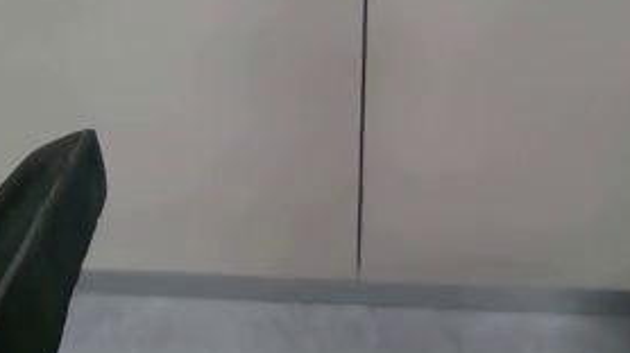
[request] How far does the cabinet doors seen at [365, 19] lie from the point of view of this shot?
Options: 0.592m | 0.403m
[reply] 0.592m
[request] Camera-to-spot at pixel [558, 7] range?
Options: 0.571m | 0.286m
[reply] 0.571m
[request] Judging by depth only, is the spot at pixel [438, 118] nearer to the viewer than the spot at pixel [388, 290]?
Options: No | Yes
[reply] Yes
[request] From where this photo was taken, how far away is the spot at pixel [286, 64]?
Options: 0.345m | 0.626m
[reply] 0.626m
[request] From the cabinet doors seen at [365, 19], how far is the spot at pixel [155, 50]?
Options: 0.481m | 0.294m | 0.179m | 0.788m
[reply] 0.179m
[request] Quick check: how far is the spot at pixel [535, 53] from the spot at pixel [393, 82]?
Options: 0.023m | 0.040m | 0.120m | 0.070m
[reply] 0.120m
[request] Would the spot at pixel [535, 53] be more than 0.87m from the camera in this shot?
Options: No | Yes
[reply] No
[request] Give me the depth of the spot at pixel [155, 50].
Options: 1.279m | 0.624m
[reply] 0.624m
